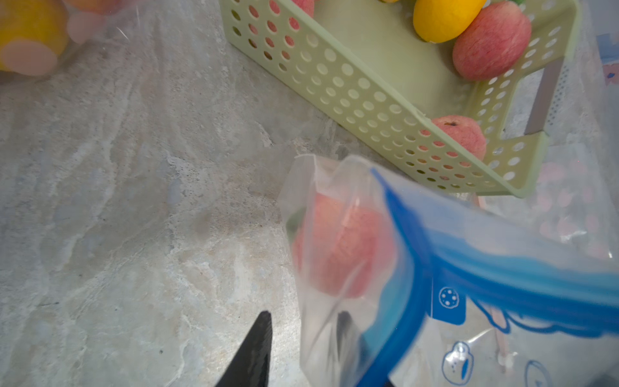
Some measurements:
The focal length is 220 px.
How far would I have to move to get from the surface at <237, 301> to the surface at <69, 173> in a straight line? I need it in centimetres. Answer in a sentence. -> distance from the surface at <237, 301> to the surface at <69, 173> is roughly 15.5 cm
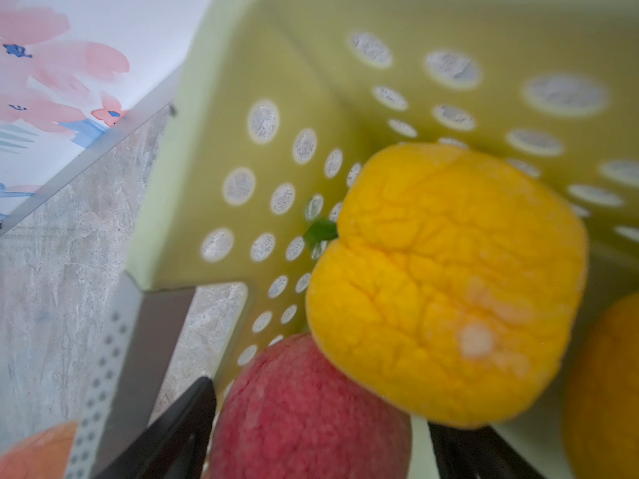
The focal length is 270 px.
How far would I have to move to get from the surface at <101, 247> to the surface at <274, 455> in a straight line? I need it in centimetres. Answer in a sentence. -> distance from the surface at <101, 247> to the surface at <274, 455> is roughly 26.1 cm
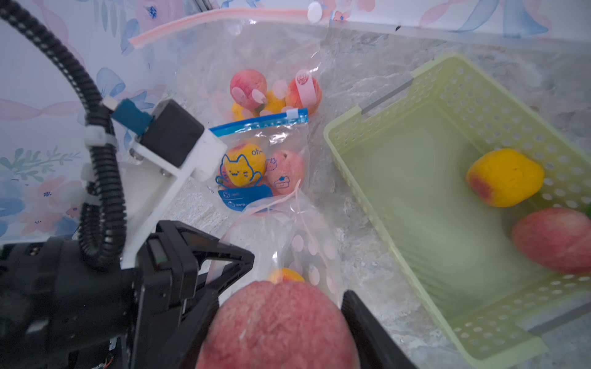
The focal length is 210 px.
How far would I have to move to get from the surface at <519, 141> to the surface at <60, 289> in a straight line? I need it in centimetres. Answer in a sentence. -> distance from the surface at <519, 141> to the surface at <60, 289> is roughly 45.8 cm
